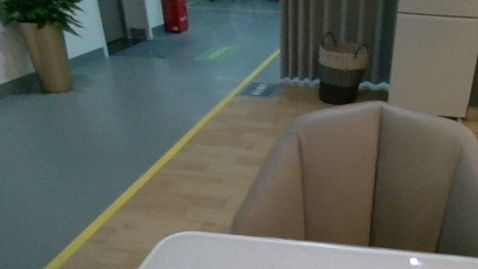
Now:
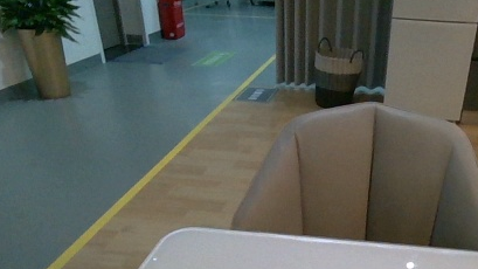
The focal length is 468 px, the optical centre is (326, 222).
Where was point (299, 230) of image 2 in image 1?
[301, 234]
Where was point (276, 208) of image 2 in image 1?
[277, 211]
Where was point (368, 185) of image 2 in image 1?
[373, 187]
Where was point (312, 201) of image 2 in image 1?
[315, 204]
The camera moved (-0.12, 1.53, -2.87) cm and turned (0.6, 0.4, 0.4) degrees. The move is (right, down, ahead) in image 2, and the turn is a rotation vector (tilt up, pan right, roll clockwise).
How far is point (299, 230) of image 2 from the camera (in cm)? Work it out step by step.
In image 1: (301, 234)
Lens distortion: small
With the camera's turn undone = (301, 234) rotated by (-0.6, -0.4, -0.4) degrees = (298, 239)
Parallax in y = 239 − 230 = 9 px, too small to triangulate
Estimated depth ≈ 89.2 cm
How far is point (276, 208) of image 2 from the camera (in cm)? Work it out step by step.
In image 1: (277, 211)
Lens distortion: small
With the camera's turn undone = (277, 211) rotated by (-0.6, -0.4, -0.4) degrees = (274, 216)
Parallax in y = 216 − 208 = 8 px, too small to triangulate
Estimated depth ≈ 84.8 cm
